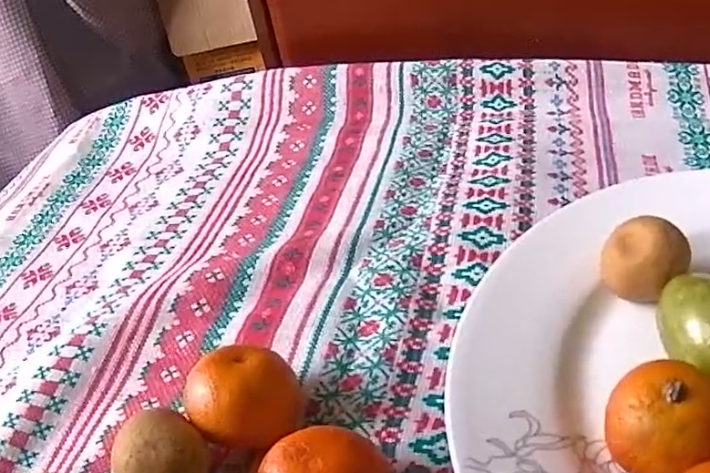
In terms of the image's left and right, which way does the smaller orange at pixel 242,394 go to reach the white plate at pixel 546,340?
Right.
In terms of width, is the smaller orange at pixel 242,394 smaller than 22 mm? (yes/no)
No.
